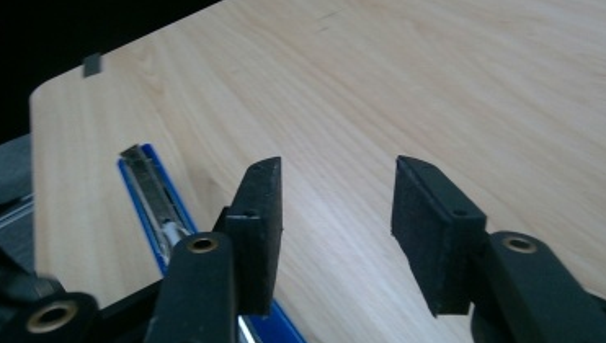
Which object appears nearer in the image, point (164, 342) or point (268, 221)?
point (164, 342)

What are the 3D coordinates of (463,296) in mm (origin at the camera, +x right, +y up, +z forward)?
(34, -26, 74)

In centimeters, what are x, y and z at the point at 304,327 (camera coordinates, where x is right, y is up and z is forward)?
(0.1, -7.8, 17.9)

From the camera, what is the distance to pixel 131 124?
321 millimetres

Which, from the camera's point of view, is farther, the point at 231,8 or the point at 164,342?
the point at 231,8

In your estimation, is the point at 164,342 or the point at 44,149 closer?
the point at 164,342

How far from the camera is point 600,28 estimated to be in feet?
0.89

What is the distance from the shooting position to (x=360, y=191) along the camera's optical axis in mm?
223

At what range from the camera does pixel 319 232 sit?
21.1cm

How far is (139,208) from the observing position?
20.8 centimetres

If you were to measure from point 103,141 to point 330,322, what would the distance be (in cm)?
25.5

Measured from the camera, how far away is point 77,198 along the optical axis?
275 millimetres

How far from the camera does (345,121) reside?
26.6 cm

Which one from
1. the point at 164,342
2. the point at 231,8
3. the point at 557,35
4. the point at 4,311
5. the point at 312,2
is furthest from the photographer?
the point at 231,8

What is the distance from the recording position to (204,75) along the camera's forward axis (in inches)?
13.68

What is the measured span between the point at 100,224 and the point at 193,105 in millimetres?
126

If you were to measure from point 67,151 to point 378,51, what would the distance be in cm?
29.0

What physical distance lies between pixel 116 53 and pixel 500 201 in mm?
431

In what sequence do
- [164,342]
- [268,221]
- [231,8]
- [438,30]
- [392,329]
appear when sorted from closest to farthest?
[164,342]
[268,221]
[392,329]
[438,30]
[231,8]

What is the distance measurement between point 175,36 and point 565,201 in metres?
0.41

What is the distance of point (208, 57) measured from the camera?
14.47 inches

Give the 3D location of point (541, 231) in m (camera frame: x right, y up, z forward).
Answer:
(0.125, -0.031, 0.184)

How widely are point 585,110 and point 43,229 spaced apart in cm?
38.4
